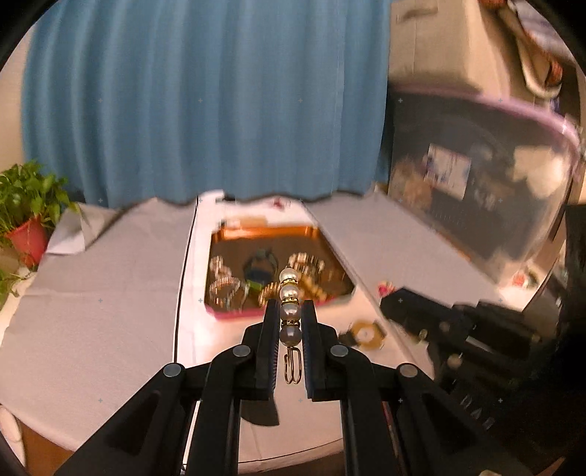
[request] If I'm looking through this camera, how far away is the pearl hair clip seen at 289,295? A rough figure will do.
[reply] Its depth is about 123 millimeters.
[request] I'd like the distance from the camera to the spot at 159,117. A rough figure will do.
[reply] I'd estimate 494 millimeters.
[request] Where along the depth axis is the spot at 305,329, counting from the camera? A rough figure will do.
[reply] It's 93 millimeters away.
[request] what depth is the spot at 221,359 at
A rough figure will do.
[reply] I'd say 72 millimeters.
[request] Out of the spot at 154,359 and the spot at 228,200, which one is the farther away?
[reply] The spot at 228,200, by depth.
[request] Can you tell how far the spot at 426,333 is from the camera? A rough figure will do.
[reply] I'd say 103 millimeters.
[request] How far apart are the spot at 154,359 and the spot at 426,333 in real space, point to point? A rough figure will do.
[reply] Best guess: 318 millimeters.
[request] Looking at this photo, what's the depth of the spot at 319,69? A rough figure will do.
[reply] Around 483 millimeters.
